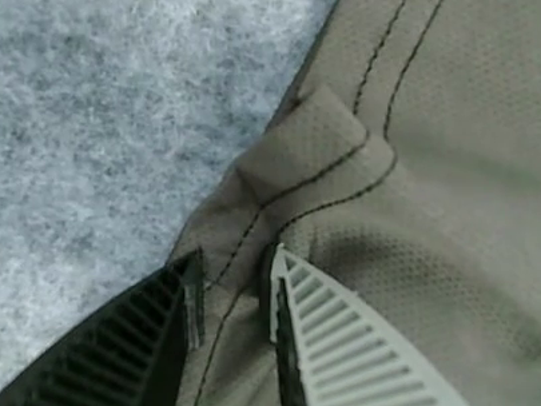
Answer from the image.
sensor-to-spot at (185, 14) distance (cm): 11
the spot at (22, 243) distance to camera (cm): 12
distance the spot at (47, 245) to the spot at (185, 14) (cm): 5
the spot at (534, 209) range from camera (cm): 13
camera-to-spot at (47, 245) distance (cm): 12
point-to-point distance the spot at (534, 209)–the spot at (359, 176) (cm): 4
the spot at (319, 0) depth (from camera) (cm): 11
